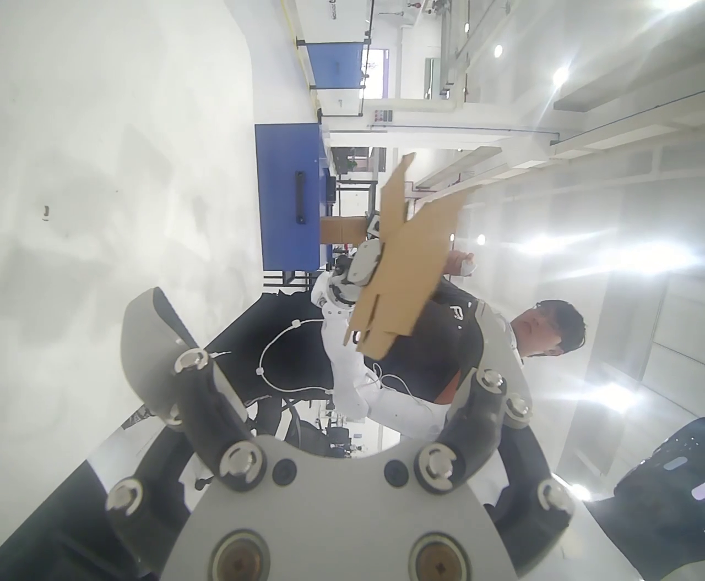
| the spot at (x=260, y=67) vs the spot at (x=155, y=347) depth delta | 2.38 m |
| range to the spot at (x=73, y=258) | 0.21 m |
| the spot at (x=415, y=113) distance to camera | 5.59 m |
| distance between the spot at (x=73, y=258) and the spot at (x=155, y=347) | 0.21 m |
| sensor-to-spot at (x=510, y=118) distance | 5.23 m |
| closer: the spot at (x=521, y=213) or the spot at (x=161, y=272) | the spot at (x=161, y=272) |
| straight-line distance the spot at (x=161, y=272) to the spot at (x=260, y=67) | 3.09 m |
